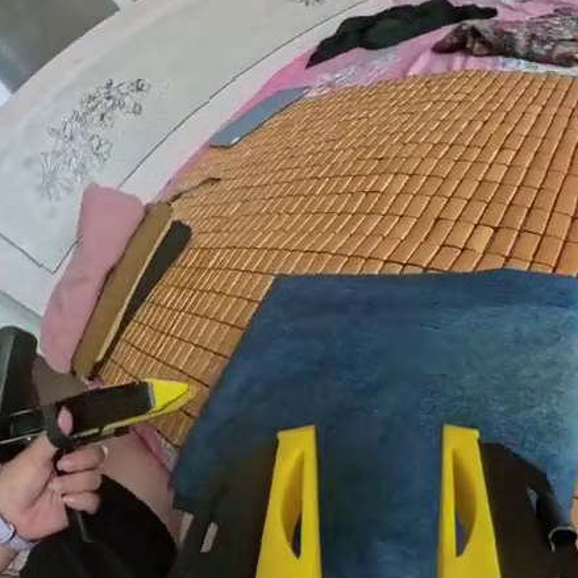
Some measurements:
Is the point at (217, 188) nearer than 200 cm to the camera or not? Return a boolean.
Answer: true
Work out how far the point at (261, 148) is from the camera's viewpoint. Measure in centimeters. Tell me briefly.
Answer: The depth of the point at (261, 148) is 97.4 cm.
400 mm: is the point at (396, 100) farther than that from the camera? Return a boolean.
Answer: true
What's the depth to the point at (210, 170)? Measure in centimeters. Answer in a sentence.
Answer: In this image, the depth of the point at (210, 170) is roughly 109.0 cm.
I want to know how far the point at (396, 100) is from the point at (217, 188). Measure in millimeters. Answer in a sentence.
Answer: The vector from the point at (396, 100) to the point at (217, 188) has a length of 458 mm.
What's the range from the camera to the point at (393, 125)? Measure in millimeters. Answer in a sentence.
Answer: From the viewpoint of this photo, the point at (393, 125) is 688 mm away.
